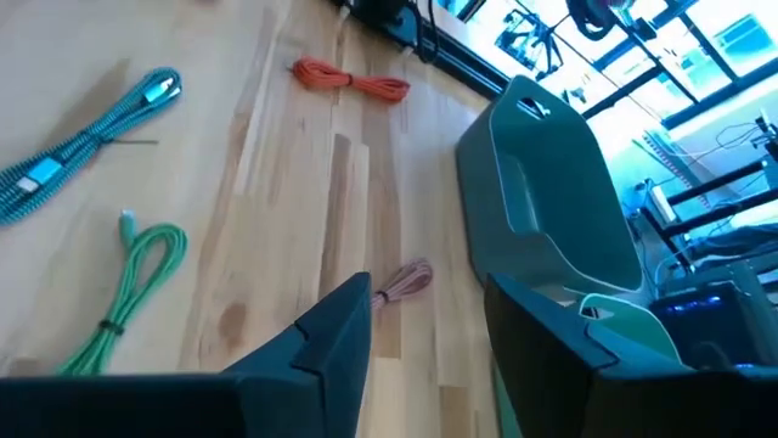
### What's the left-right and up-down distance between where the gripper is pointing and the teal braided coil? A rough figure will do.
202 mm left, 41 mm up

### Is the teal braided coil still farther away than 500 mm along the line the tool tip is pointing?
no

